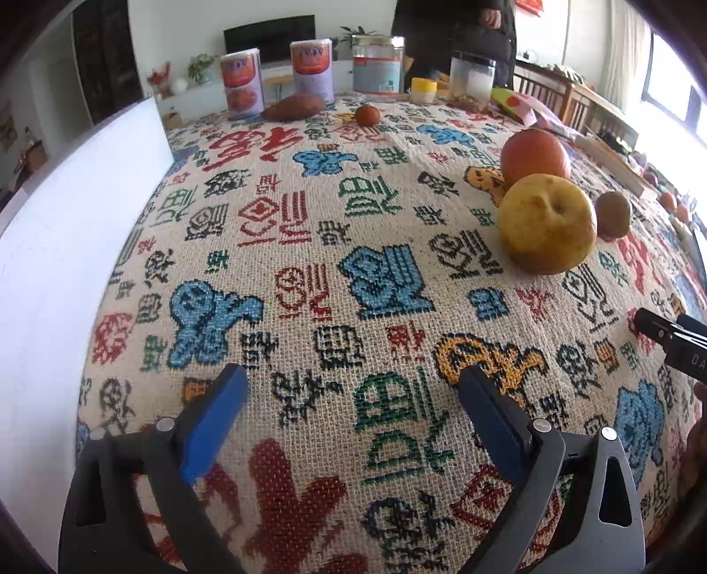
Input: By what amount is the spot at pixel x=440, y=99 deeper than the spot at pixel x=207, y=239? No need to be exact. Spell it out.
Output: Twenty-five centimetres
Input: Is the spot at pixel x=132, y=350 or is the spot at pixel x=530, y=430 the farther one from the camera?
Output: The spot at pixel x=132, y=350
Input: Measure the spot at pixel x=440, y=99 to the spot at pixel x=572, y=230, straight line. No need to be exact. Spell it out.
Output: Forty-seven centimetres
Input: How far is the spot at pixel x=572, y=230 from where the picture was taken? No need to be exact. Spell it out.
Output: Eleven centimetres
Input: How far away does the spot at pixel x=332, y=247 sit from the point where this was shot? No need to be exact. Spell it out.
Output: Sixteen centimetres
